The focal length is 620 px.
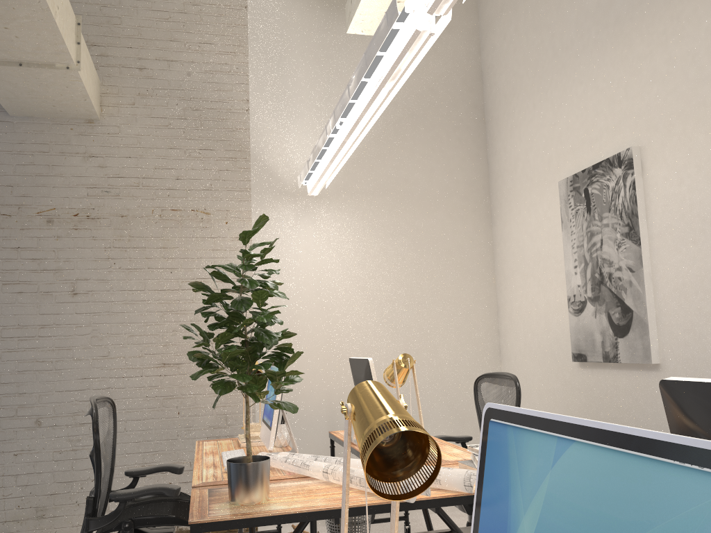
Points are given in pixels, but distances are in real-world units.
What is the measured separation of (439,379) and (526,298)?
927 millimetres

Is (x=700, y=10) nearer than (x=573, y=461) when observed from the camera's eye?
No

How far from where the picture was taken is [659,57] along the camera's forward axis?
3.23 m

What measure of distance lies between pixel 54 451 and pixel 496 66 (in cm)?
438

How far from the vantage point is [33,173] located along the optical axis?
4.33 m

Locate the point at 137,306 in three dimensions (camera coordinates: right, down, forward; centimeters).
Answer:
(-155, 22, 438)

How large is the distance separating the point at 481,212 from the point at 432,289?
2.57 feet

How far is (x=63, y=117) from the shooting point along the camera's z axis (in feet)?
14.4

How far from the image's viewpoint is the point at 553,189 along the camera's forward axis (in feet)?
13.8

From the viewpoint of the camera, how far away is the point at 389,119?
5020mm

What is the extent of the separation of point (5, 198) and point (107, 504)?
92.4 inches

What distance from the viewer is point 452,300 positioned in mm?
4958

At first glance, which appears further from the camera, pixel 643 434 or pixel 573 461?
pixel 573 461

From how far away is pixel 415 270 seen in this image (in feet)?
16.1

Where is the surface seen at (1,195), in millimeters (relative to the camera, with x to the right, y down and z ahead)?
(-2452, -558, 4258)

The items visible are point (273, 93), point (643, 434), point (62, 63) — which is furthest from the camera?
point (273, 93)

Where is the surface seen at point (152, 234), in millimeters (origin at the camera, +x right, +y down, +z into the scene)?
(-1474, -298, 4469)

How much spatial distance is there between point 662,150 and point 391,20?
5.88 ft

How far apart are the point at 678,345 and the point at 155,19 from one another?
4195mm

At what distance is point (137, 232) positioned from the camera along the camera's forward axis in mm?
4445

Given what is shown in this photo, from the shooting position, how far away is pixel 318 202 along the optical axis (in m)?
4.79

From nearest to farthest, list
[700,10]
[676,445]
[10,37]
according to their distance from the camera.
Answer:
[676,445] < [700,10] < [10,37]

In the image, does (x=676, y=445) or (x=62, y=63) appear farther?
(x=62, y=63)
